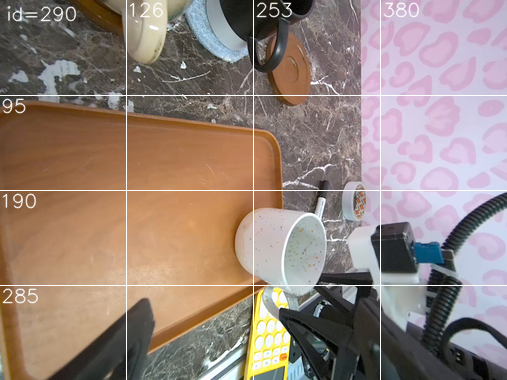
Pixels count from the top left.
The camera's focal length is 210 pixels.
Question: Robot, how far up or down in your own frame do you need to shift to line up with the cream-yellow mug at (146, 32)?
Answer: Roughly 4.4 inches up.

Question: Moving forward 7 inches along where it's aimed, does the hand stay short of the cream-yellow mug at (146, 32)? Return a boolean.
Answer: false

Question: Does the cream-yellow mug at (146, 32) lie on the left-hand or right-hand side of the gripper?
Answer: For the cream-yellow mug at (146, 32), it's left.

